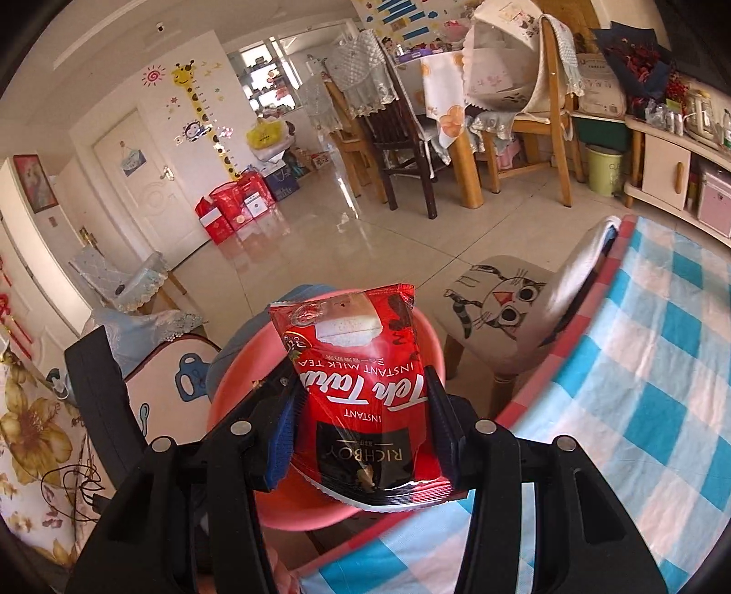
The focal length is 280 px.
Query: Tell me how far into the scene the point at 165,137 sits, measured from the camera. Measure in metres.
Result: 2.09 meters
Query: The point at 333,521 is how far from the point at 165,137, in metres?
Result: 3.43 meters
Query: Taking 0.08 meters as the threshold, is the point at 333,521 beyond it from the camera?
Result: Yep
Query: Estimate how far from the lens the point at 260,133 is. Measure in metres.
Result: 2.48 meters
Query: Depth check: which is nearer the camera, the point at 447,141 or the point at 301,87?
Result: The point at 447,141
